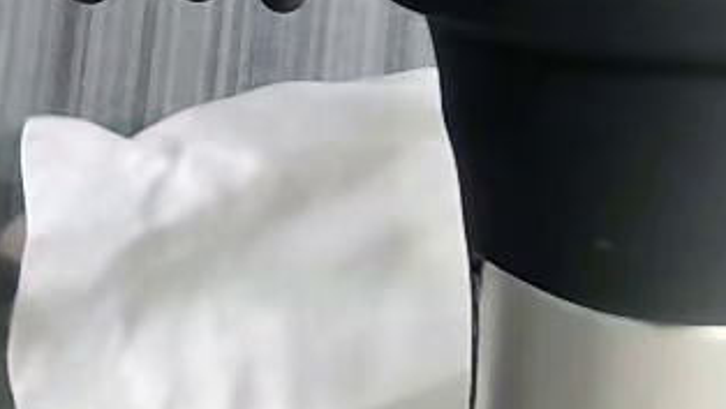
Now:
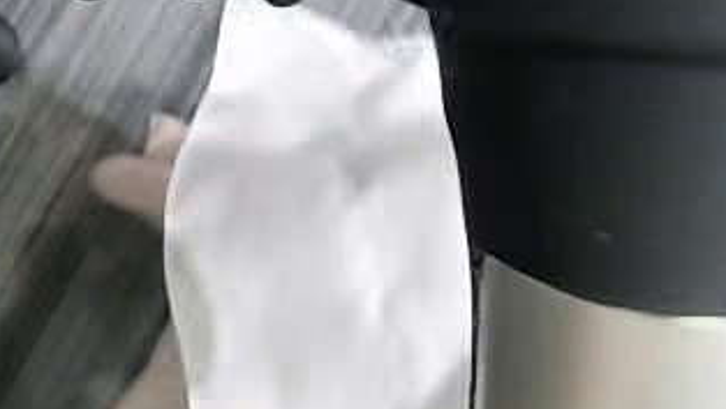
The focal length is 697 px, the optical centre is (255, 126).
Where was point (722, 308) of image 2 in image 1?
on the gripper
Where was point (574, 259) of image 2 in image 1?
on the gripper
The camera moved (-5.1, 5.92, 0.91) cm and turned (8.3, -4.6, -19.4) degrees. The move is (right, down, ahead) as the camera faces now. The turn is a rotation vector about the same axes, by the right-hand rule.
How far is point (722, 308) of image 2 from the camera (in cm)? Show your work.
In image 1: it moves with the camera, so can't triangulate
Estimated depth ≈ 6.1 cm
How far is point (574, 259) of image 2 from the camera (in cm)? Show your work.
In image 1: it moves with the camera, so can't triangulate
Estimated depth ≈ 6.4 cm
